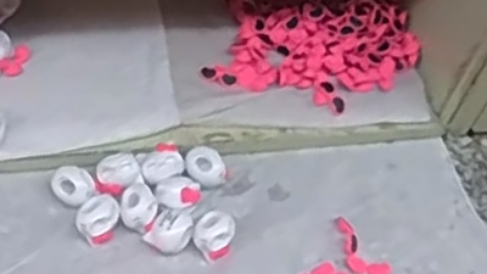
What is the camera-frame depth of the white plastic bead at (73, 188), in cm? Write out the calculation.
Edges: (50, 186), (96, 186)
True span across the line of sight ≈ 2.6 cm
Apparent span = 96 − 50 = 46 px
Focal length ≈ 780 px
Depth = focal length × true span / apparent span = 780 × 2.6 / 46 = 44.1 cm
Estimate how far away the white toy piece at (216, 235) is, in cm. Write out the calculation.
Edges: (213, 210), (213, 261)
True span across the line of sight ≈ 2.9 cm
Apparent span = 261 − 210 = 51 px
Depth = focal length × true span / apparent span = 780 × 2.9 / 51 = 44.4 cm
